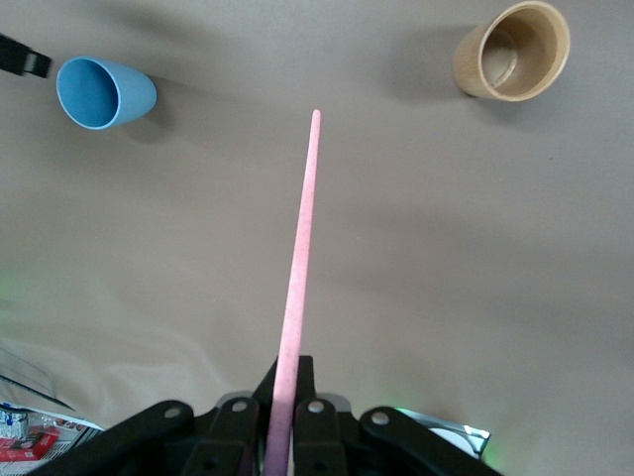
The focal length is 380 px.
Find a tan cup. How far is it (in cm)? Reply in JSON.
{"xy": [511, 57], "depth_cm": 45.4}
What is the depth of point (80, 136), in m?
0.568
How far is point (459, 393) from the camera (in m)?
0.651
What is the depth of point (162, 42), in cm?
50.6
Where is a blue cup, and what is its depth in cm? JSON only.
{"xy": [102, 94], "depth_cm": 50.2}
